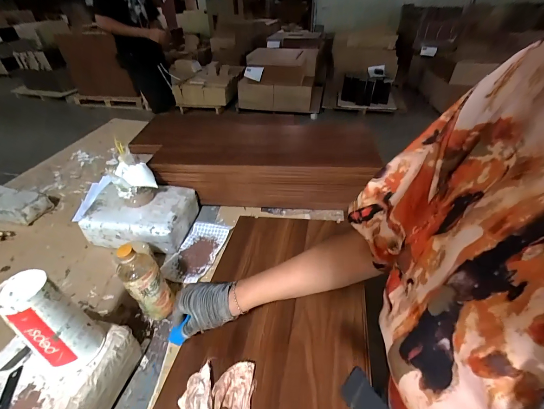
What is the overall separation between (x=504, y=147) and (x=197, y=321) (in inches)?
17.69

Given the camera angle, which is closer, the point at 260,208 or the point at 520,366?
the point at 520,366

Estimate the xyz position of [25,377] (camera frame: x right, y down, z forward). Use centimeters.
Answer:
(-41.3, 29.0, 45.2)

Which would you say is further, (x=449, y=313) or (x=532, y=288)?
(x=449, y=313)

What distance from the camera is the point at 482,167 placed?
0.657 feet

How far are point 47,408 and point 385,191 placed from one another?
59.9cm

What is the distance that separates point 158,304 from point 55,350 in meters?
0.194

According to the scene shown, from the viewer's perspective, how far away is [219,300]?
0.435 m

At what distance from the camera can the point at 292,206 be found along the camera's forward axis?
911 mm

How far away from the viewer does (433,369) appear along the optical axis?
7.96 inches

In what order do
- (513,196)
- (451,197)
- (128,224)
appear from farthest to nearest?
(128,224) > (451,197) > (513,196)

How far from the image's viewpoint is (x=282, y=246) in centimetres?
67.6

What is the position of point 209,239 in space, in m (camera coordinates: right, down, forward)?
(-0.192, 0.108, 0.831)

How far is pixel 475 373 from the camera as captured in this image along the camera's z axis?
17.4 centimetres

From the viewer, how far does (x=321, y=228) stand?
2.424 feet

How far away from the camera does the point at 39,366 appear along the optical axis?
0.464m

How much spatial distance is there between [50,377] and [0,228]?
0.790 metres

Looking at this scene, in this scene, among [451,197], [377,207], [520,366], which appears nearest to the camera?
[520,366]

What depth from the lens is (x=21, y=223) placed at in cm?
92.5

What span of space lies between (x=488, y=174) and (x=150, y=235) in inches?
29.83

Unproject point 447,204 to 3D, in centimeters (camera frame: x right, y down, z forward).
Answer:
(14.6, 0.0, 22.4)

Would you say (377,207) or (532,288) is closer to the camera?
(532,288)

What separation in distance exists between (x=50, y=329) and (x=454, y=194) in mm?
544
